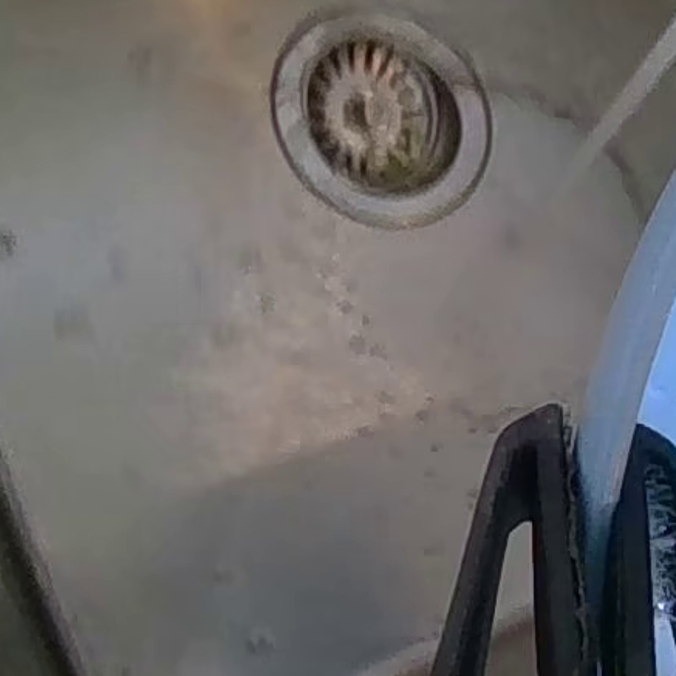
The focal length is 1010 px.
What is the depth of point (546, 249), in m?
0.556
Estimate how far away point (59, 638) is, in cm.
44.5
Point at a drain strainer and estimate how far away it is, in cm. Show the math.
Location: (381, 102)
Opposite edges: (281, 53), (475, 183)
Apparent size = √((475 − 281)² + (183 − 53)²) = 234 px
Real size ≈ 11.8 cm
Depth = focal length × real size ÷ apparent size = 1010 × 11.8 ÷ 234 = 50.9 cm
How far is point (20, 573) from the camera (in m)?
0.440
